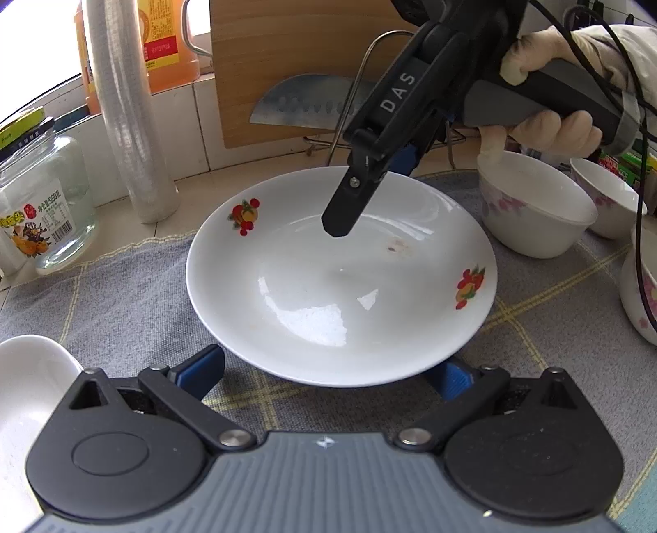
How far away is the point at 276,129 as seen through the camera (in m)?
0.24

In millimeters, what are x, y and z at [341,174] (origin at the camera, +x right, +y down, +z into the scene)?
(13, -82, 239)

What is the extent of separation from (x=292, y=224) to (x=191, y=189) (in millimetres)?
148

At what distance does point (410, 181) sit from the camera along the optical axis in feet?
0.74

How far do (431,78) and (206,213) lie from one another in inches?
8.74

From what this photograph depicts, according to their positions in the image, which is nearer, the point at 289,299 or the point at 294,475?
the point at 294,475

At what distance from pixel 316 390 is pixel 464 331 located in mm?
77

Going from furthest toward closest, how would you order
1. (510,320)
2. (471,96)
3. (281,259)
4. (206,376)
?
(281,259) > (510,320) > (471,96) > (206,376)

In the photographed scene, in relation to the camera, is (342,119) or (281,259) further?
(342,119)

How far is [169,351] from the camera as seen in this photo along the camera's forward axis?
0.16 meters

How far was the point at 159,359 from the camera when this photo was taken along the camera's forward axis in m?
0.15

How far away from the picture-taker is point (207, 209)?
10.48 inches

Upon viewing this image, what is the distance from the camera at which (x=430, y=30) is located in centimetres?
9.6

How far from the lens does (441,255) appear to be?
19.5 centimetres

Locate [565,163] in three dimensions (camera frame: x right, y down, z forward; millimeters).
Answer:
(353, -164, 325)

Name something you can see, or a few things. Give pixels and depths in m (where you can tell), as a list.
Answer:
- glass jar (44, 204)
- oil bottle (168, 41): 0.216 m
- plastic-wrap roll (131, 115): 0.190 m

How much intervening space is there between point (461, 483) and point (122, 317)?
0.21 meters

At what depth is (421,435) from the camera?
0.06 m
